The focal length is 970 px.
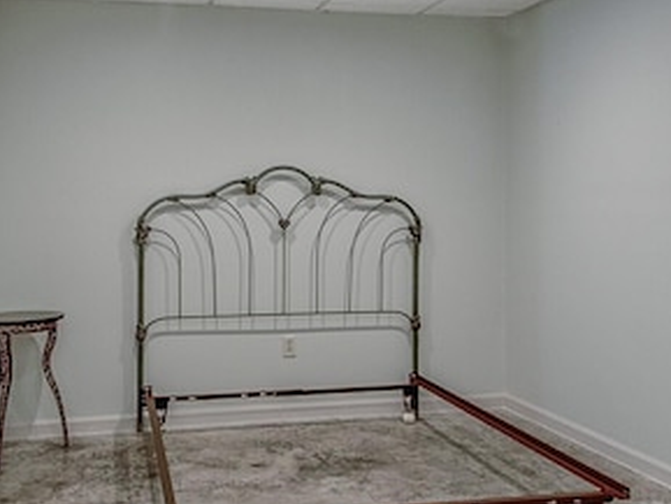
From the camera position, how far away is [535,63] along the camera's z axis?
5.13 meters

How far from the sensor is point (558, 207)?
16.0 ft

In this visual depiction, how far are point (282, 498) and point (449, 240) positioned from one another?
212 centimetres

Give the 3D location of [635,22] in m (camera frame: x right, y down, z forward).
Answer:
(1.30, -1.00, 4.12)

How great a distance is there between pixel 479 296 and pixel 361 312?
2.30 ft

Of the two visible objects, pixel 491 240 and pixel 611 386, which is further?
pixel 491 240

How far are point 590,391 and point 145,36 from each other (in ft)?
9.52

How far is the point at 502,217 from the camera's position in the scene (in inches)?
220

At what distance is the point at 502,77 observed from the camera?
554 centimetres

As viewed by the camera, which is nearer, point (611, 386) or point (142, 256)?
point (611, 386)

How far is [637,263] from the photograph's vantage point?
410cm

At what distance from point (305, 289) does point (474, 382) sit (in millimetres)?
1129

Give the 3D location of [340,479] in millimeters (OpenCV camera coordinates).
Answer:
(26, 968, 4150)

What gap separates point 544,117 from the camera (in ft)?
16.5

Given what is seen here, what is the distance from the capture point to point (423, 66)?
548 centimetres

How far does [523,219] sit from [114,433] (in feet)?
7.99

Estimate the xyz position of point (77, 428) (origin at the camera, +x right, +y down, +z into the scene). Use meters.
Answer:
(-1.29, 0.90, 5.14)

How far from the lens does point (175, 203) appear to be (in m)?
5.26

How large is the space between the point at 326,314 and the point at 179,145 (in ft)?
3.91

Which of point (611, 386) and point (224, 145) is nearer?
point (611, 386)

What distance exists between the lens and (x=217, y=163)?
5.30 m
